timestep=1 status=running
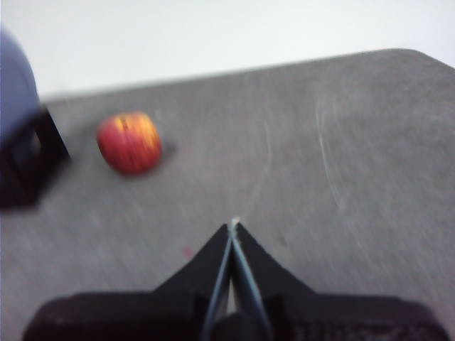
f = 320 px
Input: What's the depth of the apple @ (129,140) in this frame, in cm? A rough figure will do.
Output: 39 cm
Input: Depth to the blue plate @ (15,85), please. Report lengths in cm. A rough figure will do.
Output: 39 cm
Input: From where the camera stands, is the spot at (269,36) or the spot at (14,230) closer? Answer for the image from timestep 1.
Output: the spot at (14,230)
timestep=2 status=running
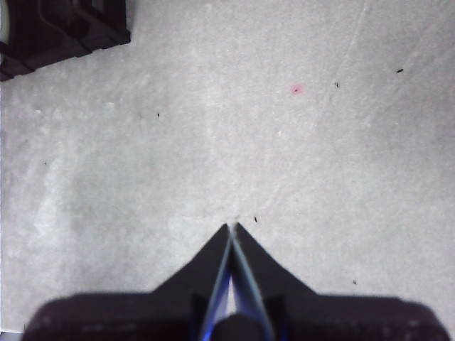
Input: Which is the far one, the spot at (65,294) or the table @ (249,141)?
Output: the spot at (65,294)
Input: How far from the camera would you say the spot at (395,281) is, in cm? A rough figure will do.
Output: 27 cm
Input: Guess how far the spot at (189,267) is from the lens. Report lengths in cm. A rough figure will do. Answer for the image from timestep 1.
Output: 9 cm
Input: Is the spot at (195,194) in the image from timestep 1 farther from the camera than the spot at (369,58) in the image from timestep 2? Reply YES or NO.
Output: YES
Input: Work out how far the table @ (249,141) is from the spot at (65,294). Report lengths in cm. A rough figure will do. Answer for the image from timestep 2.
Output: 30 cm
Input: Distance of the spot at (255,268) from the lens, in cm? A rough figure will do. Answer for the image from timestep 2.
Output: 9 cm
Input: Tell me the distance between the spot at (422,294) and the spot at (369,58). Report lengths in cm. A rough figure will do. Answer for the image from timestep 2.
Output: 21 cm
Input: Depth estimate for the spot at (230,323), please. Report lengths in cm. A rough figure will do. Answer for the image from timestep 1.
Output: 11 cm
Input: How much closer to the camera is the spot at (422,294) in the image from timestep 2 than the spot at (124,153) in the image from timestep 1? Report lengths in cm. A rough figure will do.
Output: 13 cm
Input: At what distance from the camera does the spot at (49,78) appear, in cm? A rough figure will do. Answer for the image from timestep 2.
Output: 44 cm
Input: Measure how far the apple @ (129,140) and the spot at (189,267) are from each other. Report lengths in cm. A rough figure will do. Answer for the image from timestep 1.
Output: 32 cm
